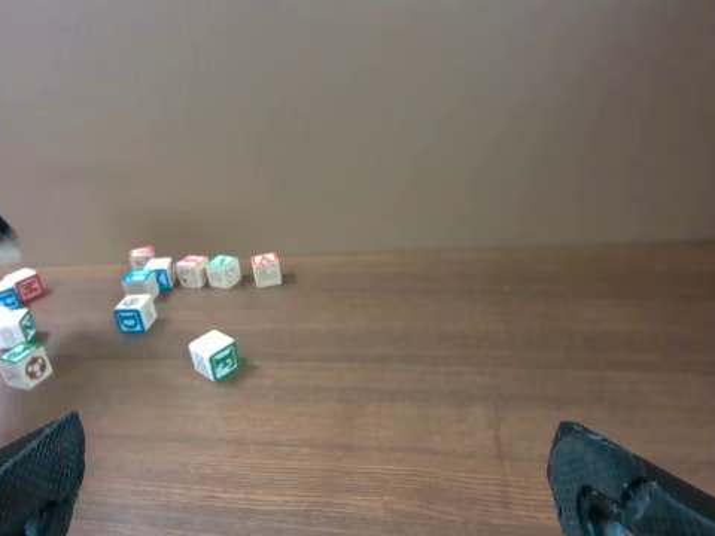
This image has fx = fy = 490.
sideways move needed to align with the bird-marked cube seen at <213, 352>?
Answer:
9.1 cm left
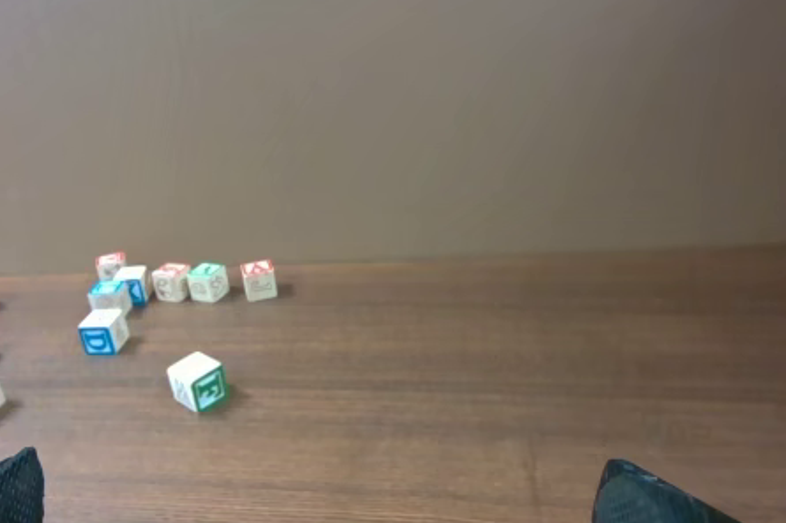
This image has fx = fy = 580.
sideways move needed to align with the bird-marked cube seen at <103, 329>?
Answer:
19.2 cm left
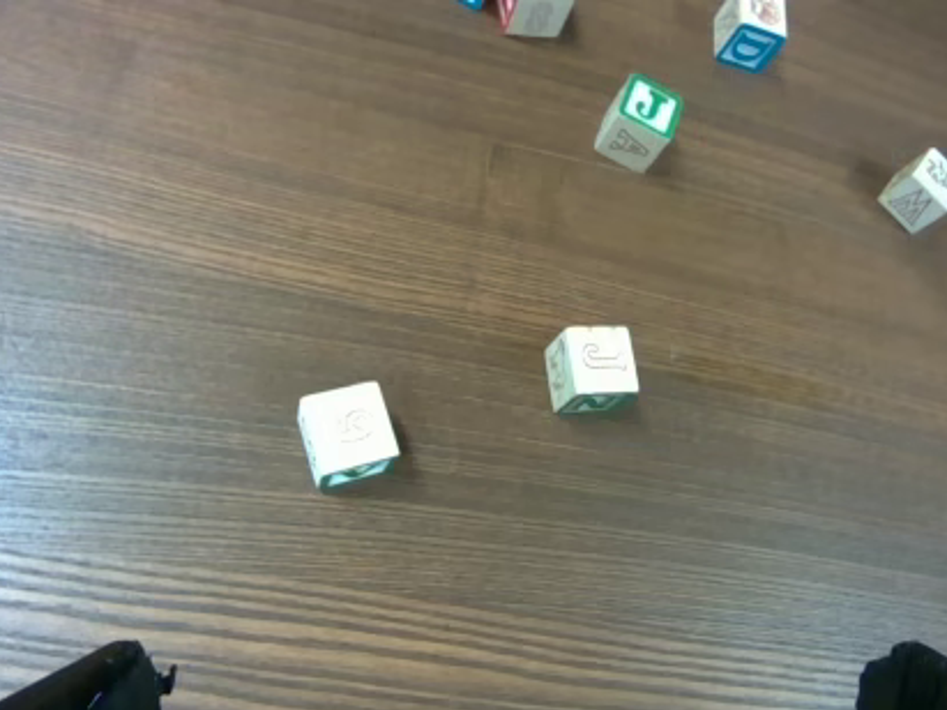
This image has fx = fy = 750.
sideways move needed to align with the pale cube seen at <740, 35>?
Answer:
12.0 cm right
